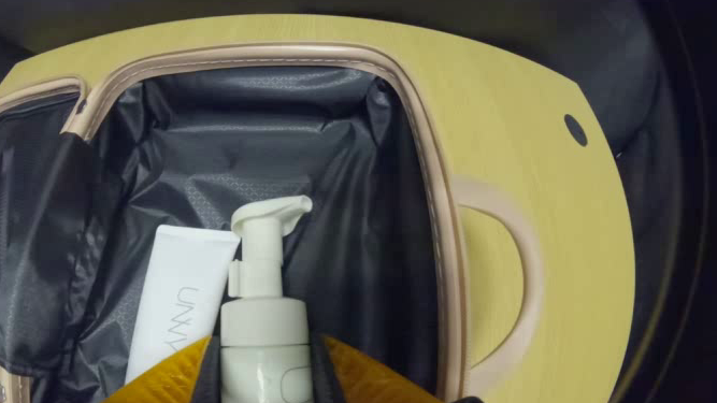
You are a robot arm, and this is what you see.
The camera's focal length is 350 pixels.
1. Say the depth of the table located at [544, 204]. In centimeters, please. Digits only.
29.3
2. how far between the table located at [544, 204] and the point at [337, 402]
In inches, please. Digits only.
10.9
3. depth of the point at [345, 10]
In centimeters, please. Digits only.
46.2
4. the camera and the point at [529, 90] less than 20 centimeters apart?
No.
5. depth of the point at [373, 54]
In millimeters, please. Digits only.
264
